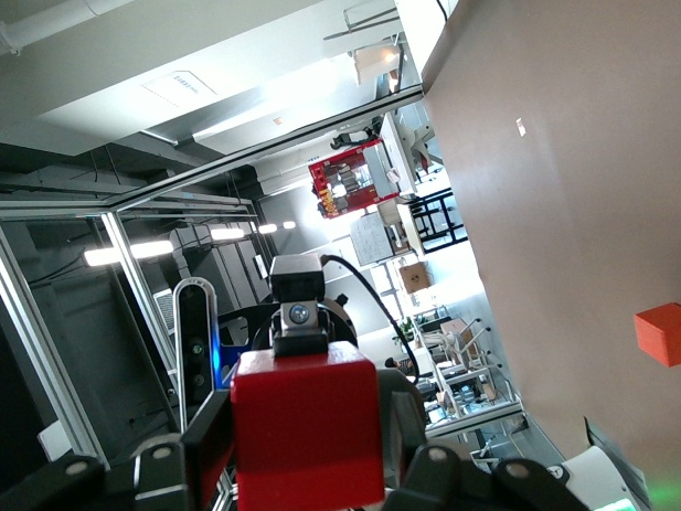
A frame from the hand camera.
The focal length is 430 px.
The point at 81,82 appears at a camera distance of 264.2 centimetres.
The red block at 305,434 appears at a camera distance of 14.3 centimetres.
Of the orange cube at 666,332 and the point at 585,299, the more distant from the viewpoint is the point at 585,299.
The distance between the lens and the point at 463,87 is 104.6 centimetres.
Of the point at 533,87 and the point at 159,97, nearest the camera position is the point at 533,87.
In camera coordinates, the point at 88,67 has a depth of 262.9 centimetres.
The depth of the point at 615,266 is 62.4 centimetres.
